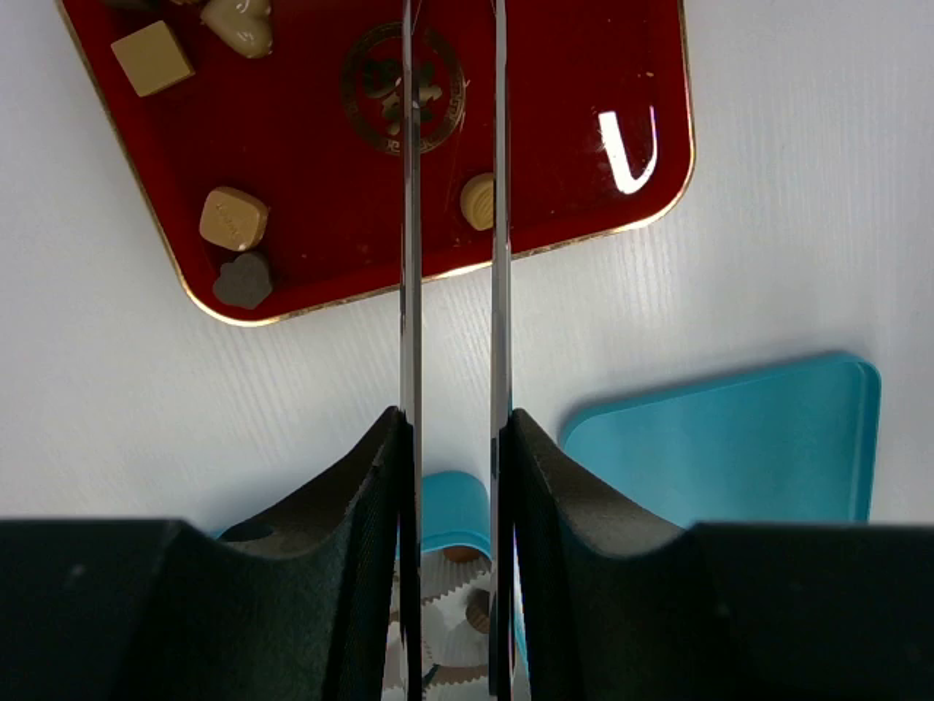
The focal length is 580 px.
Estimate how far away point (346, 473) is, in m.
0.102
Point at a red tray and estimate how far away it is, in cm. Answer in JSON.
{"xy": [286, 127], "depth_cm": 25.6}
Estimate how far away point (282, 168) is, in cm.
26.2
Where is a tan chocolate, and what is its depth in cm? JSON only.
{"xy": [151, 57], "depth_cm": 22.8}
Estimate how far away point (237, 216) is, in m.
0.258
